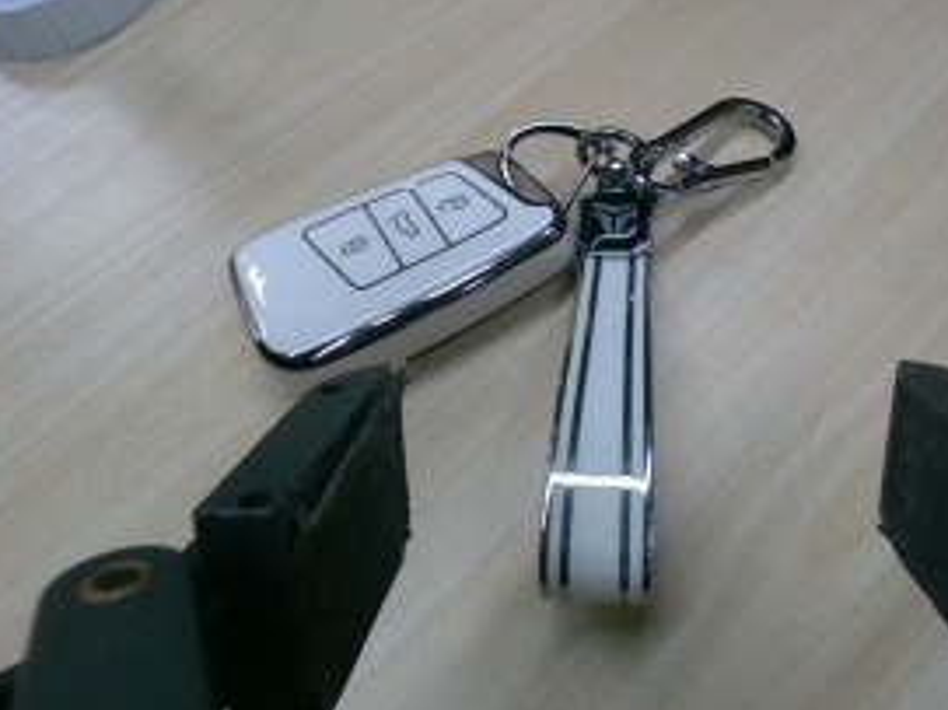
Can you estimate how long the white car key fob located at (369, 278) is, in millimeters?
~64 millimeters

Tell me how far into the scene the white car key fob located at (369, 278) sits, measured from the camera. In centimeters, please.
~14.6 centimeters

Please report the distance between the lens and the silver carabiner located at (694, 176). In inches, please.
~6.3 inches

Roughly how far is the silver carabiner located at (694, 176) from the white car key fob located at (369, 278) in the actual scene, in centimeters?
~7.0 centimeters

